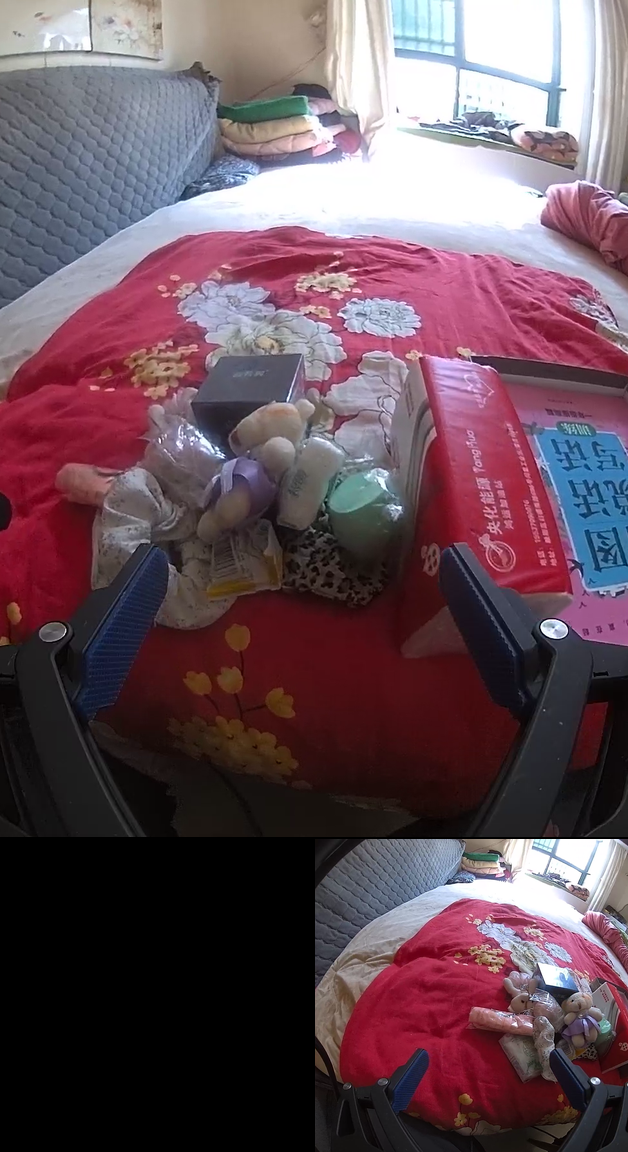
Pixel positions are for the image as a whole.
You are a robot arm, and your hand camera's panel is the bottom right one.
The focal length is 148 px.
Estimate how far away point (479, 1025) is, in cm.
21.4
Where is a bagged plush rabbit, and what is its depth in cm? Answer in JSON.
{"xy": [530, 1002], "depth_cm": 23.1}
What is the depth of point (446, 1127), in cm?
14.5
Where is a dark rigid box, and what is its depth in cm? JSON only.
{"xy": [558, 980], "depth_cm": 24.9}
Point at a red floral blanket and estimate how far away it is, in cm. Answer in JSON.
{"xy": [424, 993], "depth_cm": 23.7}
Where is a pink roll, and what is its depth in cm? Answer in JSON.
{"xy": [499, 1021], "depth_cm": 20.9}
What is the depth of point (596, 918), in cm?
79.9
